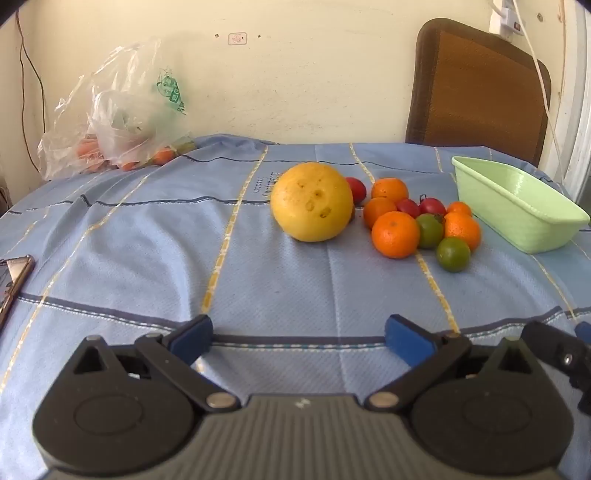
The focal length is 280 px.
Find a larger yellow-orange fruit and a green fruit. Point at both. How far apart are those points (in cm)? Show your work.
Larger yellow-orange fruit: pixel (310, 197), depth ≈ 19.5 cm
Green fruit: pixel (452, 250), depth ≈ 18.7 cm
Difference across the image ≈ 11.4 cm
Depth difference = 19.5 - 18.7 = 0.8 cm
Distance = sqrt(difference across the image^2 + depth difference^2) = sqrt(11.4^2 + 0.8^2) = 11.4 cm
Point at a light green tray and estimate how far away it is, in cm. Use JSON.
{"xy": [536, 219], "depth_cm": 18.5}
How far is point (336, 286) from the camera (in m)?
0.182
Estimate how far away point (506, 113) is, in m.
0.404
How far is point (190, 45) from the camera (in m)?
0.364
